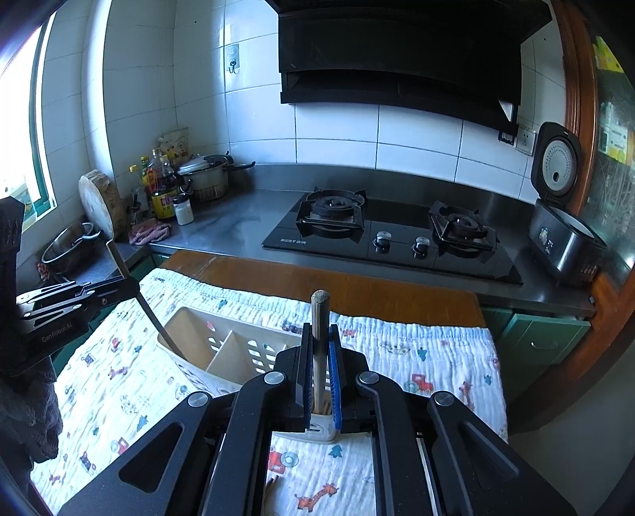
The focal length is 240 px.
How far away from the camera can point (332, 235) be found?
27.20 inches

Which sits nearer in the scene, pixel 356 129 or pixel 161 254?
pixel 161 254

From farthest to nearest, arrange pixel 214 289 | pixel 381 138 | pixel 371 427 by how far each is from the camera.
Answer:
pixel 381 138
pixel 214 289
pixel 371 427

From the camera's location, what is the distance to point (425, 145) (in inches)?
30.48

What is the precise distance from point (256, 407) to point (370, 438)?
0.26 m

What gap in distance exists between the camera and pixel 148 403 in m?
0.26

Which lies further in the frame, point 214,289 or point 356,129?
point 356,129

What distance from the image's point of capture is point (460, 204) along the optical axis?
2.747ft

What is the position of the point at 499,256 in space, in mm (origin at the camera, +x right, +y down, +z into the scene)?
(571, -44, 606)

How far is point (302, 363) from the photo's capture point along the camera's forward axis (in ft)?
0.29

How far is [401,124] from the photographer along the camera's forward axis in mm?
757

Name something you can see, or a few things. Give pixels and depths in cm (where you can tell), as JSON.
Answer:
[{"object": "white basket", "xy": [222, 349], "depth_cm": 23.2}, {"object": "grey knitted sleeve", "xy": [24, 412]}]

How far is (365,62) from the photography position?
0.58 metres

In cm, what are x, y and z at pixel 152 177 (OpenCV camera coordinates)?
(-63.4, -35.9, 74.3)

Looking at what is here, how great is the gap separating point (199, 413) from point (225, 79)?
1.19 metres

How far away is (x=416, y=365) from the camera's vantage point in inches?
13.10

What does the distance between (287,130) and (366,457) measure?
1046 mm

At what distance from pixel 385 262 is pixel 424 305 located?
17.0 cm
